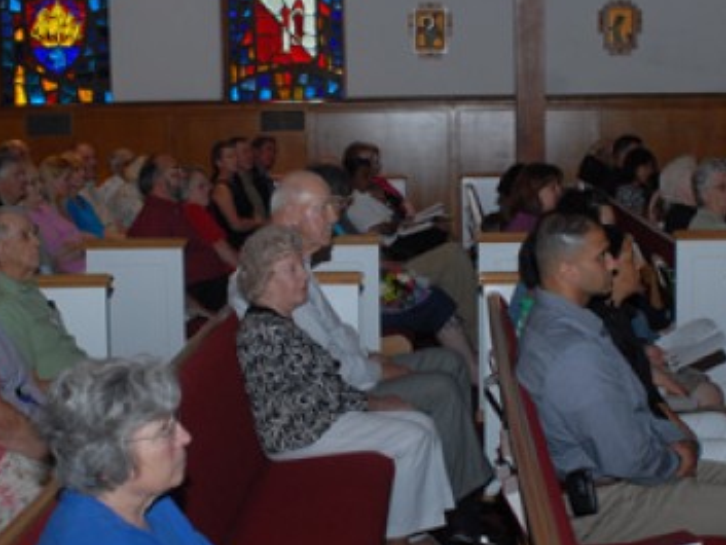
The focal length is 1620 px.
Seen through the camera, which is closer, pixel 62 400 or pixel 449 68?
pixel 62 400

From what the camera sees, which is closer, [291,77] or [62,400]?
[62,400]

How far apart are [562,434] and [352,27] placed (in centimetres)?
1060

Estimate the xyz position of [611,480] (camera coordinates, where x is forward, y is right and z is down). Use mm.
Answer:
(3954, 611, 510)

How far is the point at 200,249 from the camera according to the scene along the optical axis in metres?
7.99

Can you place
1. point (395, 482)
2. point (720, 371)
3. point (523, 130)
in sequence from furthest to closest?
point (523, 130), point (720, 371), point (395, 482)

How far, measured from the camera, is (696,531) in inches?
152

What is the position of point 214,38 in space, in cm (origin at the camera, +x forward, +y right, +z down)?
(1425, -130, -205)

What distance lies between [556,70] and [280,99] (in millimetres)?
2438

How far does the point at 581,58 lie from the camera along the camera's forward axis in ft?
46.7

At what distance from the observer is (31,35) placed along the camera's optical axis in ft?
47.2

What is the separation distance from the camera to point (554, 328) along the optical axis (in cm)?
402

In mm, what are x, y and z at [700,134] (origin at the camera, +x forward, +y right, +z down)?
(14194, 2954, -1206)

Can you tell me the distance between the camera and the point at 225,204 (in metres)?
9.44

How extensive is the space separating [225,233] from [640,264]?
279 centimetres

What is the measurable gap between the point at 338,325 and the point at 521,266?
32.4 inches

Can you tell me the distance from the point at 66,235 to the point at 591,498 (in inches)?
184

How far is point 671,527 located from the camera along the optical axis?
3.88 metres

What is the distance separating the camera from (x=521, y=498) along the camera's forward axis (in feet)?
10.9

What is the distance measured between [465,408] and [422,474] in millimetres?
699

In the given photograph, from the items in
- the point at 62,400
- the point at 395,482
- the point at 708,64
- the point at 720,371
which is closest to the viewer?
the point at 62,400

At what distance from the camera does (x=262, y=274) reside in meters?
4.70

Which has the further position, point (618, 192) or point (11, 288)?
point (618, 192)
